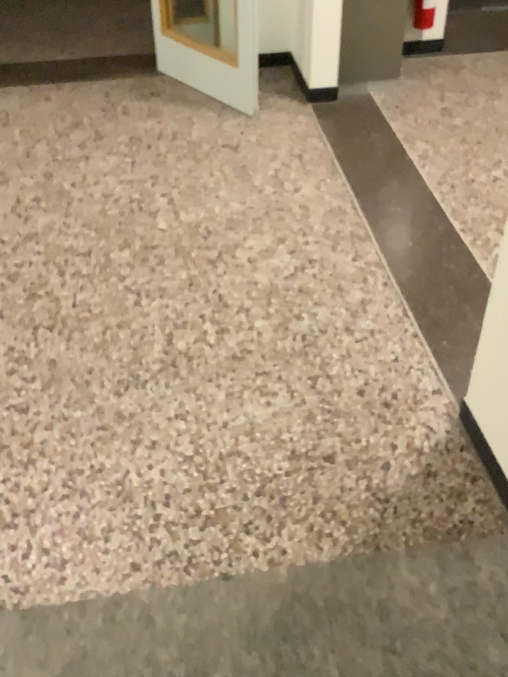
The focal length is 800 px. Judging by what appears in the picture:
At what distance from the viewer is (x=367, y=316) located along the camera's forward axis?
3.33 m

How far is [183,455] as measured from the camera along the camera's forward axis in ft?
9.17

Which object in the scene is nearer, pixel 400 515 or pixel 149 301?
pixel 400 515

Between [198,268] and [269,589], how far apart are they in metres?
1.72

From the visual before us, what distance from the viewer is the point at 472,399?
279cm

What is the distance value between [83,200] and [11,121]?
1.05 meters

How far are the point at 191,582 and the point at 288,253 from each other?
1.76 m

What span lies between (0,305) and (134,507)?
126 cm

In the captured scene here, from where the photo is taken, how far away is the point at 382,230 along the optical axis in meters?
3.80

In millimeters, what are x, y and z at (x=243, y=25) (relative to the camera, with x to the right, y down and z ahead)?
(-61, -1860, 4704)

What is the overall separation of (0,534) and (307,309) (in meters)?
1.51

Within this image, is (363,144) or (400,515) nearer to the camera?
(400,515)

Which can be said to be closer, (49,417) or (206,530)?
(206,530)

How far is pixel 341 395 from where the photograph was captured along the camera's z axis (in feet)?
9.83

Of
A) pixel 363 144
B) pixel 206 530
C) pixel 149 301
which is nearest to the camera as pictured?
pixel 206 530

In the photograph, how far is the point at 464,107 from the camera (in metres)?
4.89

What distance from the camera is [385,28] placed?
4697 millimetres

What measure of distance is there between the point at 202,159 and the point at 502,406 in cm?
243

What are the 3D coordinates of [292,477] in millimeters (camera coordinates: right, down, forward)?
(129, 466, 2709)

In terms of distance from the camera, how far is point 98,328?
130 inches

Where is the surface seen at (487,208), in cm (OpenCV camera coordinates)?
(115, -64, 395)

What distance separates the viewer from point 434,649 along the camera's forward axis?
193cm

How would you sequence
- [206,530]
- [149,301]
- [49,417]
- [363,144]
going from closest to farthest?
[206,530], [49,417], [149,301], [363,144]
